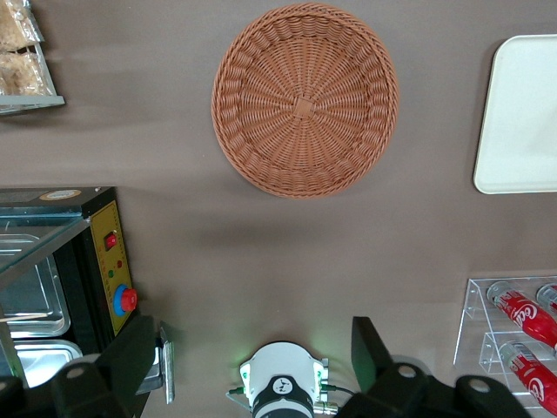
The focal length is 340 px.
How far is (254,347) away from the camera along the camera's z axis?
754mm

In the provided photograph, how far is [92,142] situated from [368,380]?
24.83 inches

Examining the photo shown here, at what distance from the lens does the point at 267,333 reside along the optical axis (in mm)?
741

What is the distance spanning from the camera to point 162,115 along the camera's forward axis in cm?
58.4

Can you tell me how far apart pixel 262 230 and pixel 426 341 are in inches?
17.93

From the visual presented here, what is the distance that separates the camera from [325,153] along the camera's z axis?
0.595m

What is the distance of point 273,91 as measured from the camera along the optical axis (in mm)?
563

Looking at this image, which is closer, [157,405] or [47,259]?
[47,259]

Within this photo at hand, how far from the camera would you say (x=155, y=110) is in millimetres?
581

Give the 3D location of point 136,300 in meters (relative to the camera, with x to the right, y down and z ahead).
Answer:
(-0.282, 0.168, 0.655)

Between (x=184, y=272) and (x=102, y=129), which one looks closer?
(x=102, y=129)

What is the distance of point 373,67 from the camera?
0.524m

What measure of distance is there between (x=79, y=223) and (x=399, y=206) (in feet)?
1.804

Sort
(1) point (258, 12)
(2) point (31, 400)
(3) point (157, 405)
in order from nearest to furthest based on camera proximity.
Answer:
(2) point (31, 400), (1) point (258, 12), (3) point (157, 405)

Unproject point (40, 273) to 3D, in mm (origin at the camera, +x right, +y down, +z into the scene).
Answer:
(-395, 98, 551)

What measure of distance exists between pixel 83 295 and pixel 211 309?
0.256 meters

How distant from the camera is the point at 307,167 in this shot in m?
0.601

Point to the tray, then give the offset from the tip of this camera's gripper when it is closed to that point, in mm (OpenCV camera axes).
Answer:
[523, 112], offset (438, -229, 425)
